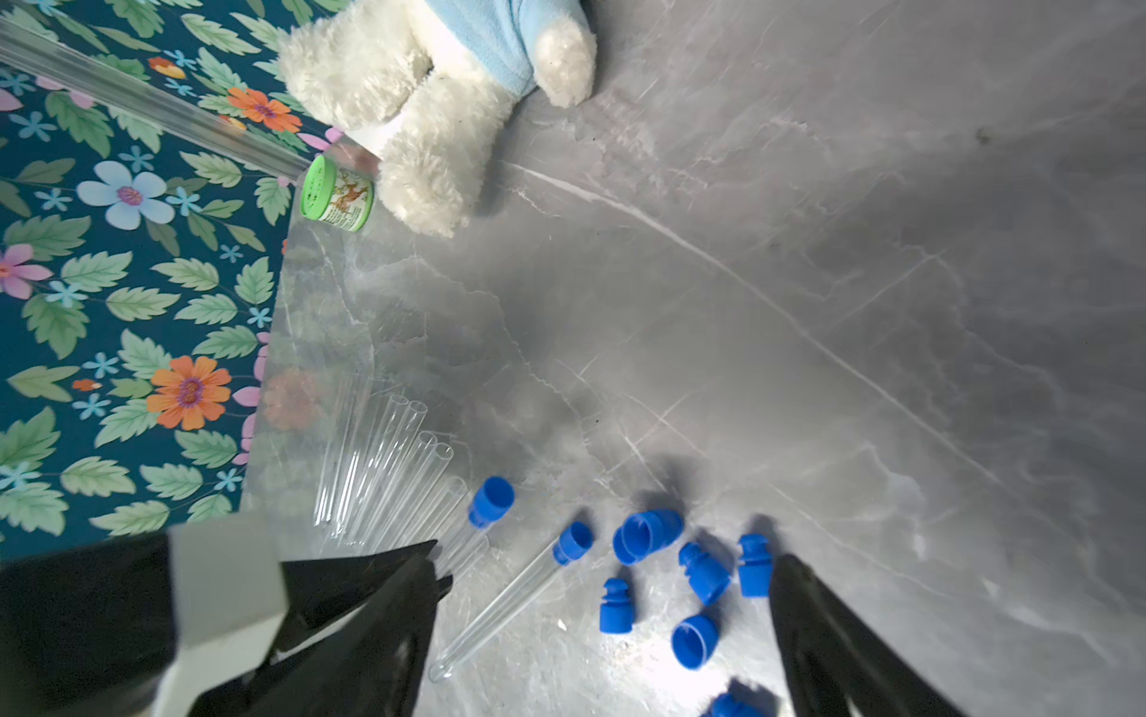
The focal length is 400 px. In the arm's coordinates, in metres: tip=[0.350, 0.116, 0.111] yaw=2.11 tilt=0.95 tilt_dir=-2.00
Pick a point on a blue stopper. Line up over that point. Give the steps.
Blue stopper: pixel (710, 578)
Spot straight below the gripper: (741, 531)
Error right in the image: about -0.010 m
Error up in the image: about -0.016 m
Image right, in the arm's axes = (cos(yaw), sin(yaw)) = (cos(2.11), sin(2.11)) = (-0.513, 0.858)
Image up, in the arm's axes = (-sin(yaw), cos(yaw)) = (-0.858, -0.513)
Move = error right * image right + error up * image up = -0.010 * (-0.513, 0.858) + (-0.016) * (-0.858, -0.513) = (0.019, 0.000) m
Target = tip + move = (0.350, 0.116) + (0.019, 0.000) = (0.369, 0.116) m
Distance to move = sqrt(0.019^2 + 0.000^2) = 0.019 m
Lined up to begin with (within 0.02 m)? 0.019 < 0.02, so yes
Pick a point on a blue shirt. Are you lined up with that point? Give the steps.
Blue shirt: pixel (499, 28)
Spot straight below the gripper: (741, 531)
Error right in the image: about -0.105 m
Error up in the image: about 0.276 m
Image right, in the arm's axes = (cos(yaw), sin(yaw)) = (cos(2.11), sin(2.11)) = (-0.513, 0.858)
Image up, in the arm's axes = (-sin(yaw), cos(yaw)) = (-0.858, -0.513)
Move = error right * image right + error up * image up = -0.105 * (-0.513, 0.858) + 0.276 * (-0.858, -0.513) = (-0.183, -0.232) m
Target = tip + move = (0.350, 0.116) + (-0.183, -0.232) = (0.167, -0.116) m
Distance to move = sqrt((-0.183)^2 + (-0.232)^2) = 0.295 m
Lined up (within 0.02 m)? 0.295 >= 0.02, so no
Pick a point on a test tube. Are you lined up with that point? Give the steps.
Test tube: pixel (570, 546)
Spot straight below the gripper: (741, 531)
Error right in the image: about -0.085 m
Error up in the image: about -0.013 m
Image right, in the arm's axes = (cos(yaw), sin(yaw)) = (cos(2.11), sin(2.11)) = (-0.513, 0.858)
Image up, in the arm's axes = (-sin(yaw), cos(yaw)) = (-0.858, -0.513)
Move = error right * image right + error up * image up = -0.085 * (-0.513, 0.858) + (-0.013) * (-0.858, -0.513) = (0.055, -0.066) m
Target = tip + move = (0.350, 0.116) + (0.055, -0.066) = (0.405, 0.050) m
Distance to move = sqrt(0.055^2 + (-0.066)^2) = 0.086 m
Lined up (within 0.02 m)? 0.086 >= 0.02, so no
